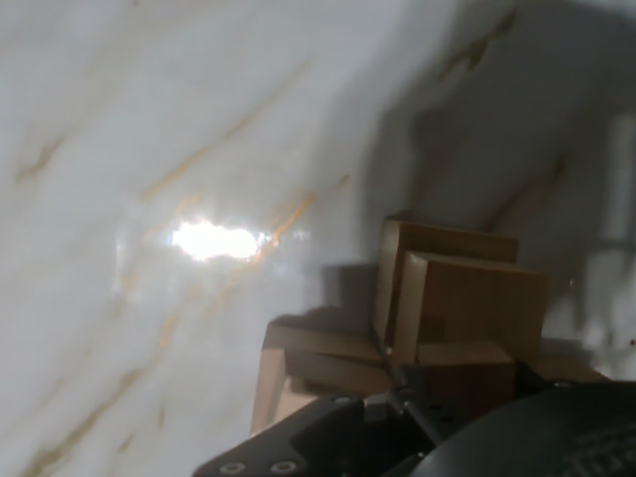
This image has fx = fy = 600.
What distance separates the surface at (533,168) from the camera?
Roughly 336 millimeters.

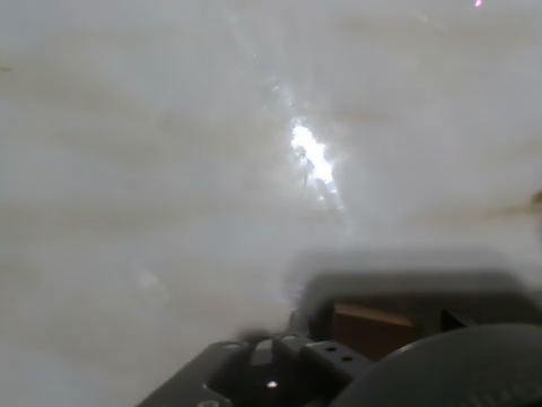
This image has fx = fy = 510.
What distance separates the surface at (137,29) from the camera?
Roughly 237 millimeters.

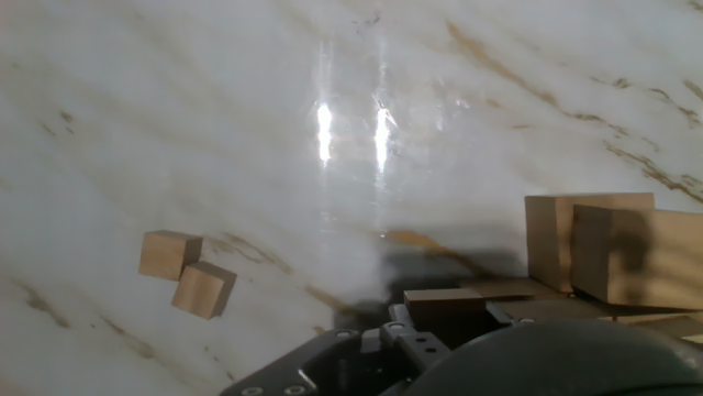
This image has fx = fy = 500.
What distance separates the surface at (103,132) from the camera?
Roughly 376 millimeters.

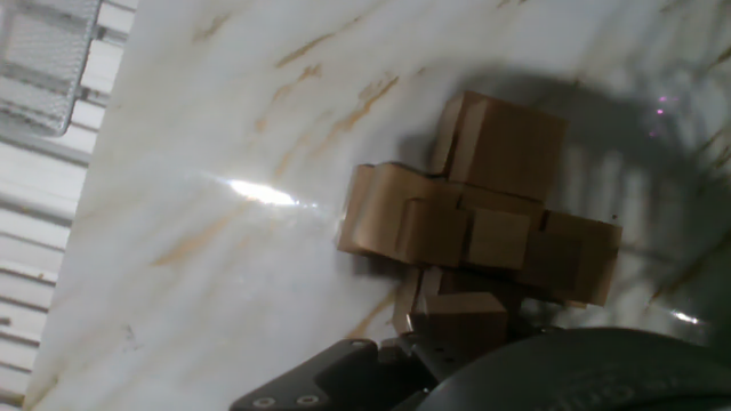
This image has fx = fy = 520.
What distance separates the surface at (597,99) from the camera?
Roughly 413 millimeters.

